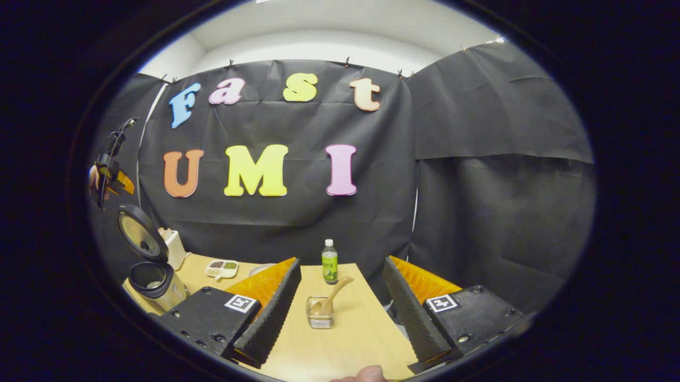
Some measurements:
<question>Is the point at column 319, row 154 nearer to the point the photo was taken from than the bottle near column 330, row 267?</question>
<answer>No</answer>
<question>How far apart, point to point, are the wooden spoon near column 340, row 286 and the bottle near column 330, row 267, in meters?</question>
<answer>0.205 m</answer>
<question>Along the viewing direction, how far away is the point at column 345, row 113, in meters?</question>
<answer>0.916 m</answer>
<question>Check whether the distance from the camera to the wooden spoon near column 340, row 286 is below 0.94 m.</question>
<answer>Yes</answer>
